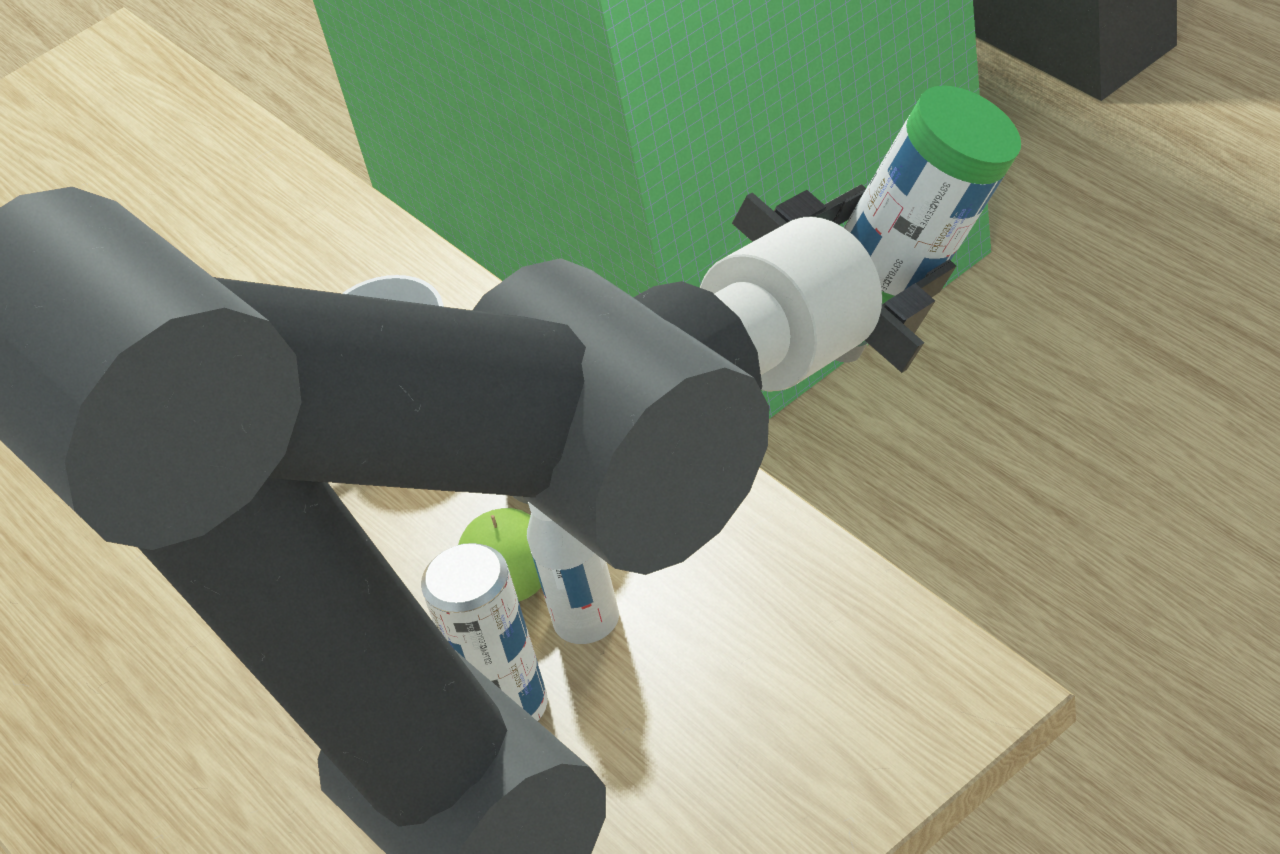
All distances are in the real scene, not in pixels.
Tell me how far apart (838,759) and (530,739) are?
29.9 cm

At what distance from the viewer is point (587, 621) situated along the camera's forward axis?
1493 millimetres

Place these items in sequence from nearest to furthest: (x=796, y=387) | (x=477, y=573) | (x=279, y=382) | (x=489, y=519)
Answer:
(x=279, y=382) → (x=477, y=573) → (x=489, y=519) → (x=796, y=387)

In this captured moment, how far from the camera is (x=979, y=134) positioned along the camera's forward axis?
1.19 meters

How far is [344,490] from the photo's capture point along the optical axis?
1.64 metres

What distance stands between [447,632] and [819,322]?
0.38 meters

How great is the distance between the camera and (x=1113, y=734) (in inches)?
91.89

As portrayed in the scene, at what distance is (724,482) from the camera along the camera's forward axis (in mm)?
1053

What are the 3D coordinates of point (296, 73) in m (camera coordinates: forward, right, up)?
(3.344, -0.493, 0.508)

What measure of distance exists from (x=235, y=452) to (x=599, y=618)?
611mm

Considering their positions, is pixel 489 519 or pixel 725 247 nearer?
pixel 489 519

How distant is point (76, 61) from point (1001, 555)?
1101 mm

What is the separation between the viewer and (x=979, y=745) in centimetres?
140.4

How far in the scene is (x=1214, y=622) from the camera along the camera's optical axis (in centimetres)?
240.9

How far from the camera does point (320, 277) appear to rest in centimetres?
180.5

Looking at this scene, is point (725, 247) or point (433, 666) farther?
point (725, 247)

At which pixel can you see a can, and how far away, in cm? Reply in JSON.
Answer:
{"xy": [485, 620], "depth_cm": 138.2}

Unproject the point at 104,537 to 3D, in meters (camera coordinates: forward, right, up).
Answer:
(0.886, -0.204, -0.042)
